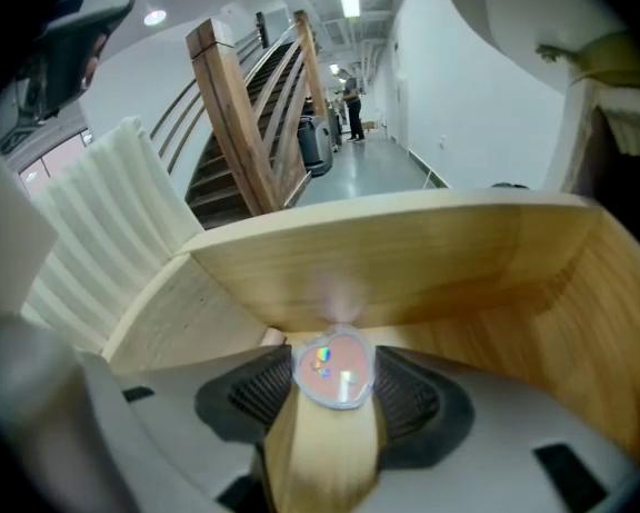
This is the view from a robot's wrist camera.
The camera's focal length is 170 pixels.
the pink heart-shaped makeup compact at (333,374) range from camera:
0.09 metres
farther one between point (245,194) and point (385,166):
Point (385,166)
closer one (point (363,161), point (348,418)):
Point (348,418)
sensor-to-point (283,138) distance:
1.30 metres
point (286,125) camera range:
1.30 metres
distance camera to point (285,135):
1.31 metres
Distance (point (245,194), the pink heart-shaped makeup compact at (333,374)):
1.02 metres
